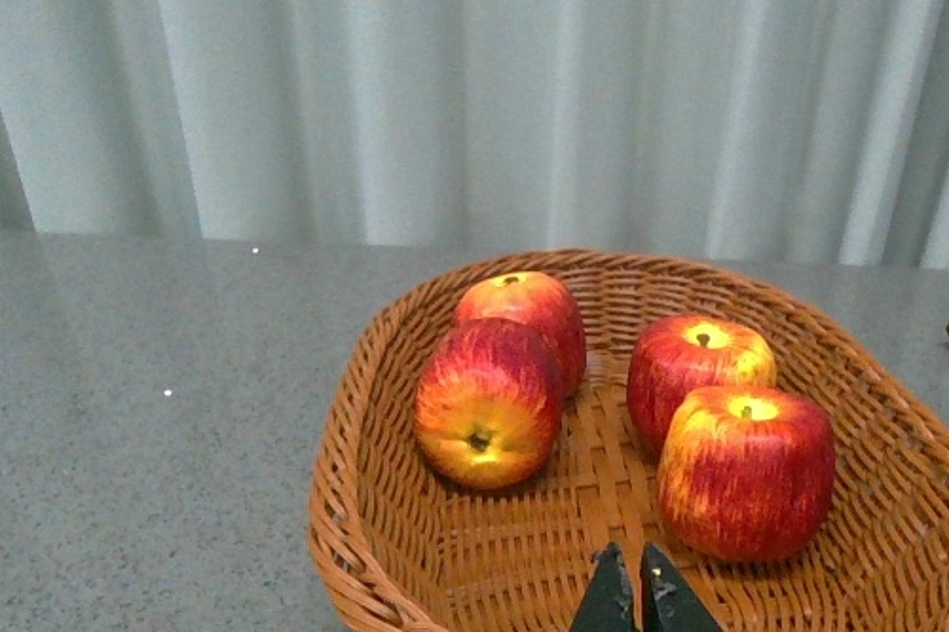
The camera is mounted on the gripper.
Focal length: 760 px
15 cm of clearance, enough for the apple near (748, 452)?
yes

Find the distance between the apple near (748, 452) and the camera. Use cm. Just the number.
27.1

